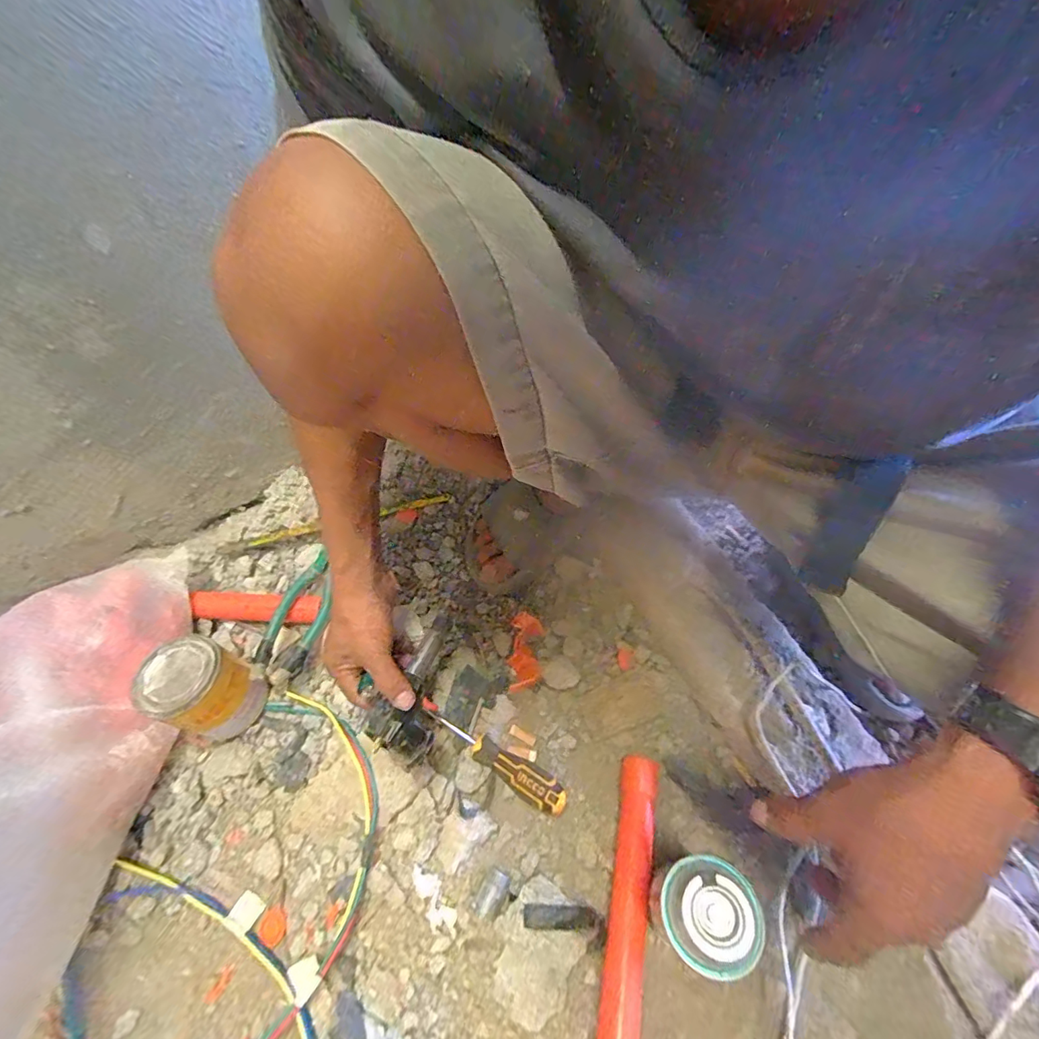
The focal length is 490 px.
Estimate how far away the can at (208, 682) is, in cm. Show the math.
Opposite edges: (143, 662), (262, 714)
Real span across the view ≈ 13.9 cm
Span in pixels = √((262 − 143)² + (714 − 662)²) = 130 px
Depth = focal length × real span ÷ span in pixels = 490 × 13.9 ÷ 130 = 52.4 cm
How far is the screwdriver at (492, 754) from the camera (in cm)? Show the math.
Opposite edges: (422, 703), (564, 808)
Real span across the view ≈ 18.4 cm
Span in pixels = √((564 − 422)² + (808 − 703)²) = 177 px
Depth = focal length × real span ÷ span in pixels = 490 × 18.4 ÷ 177 = 50.9 cm
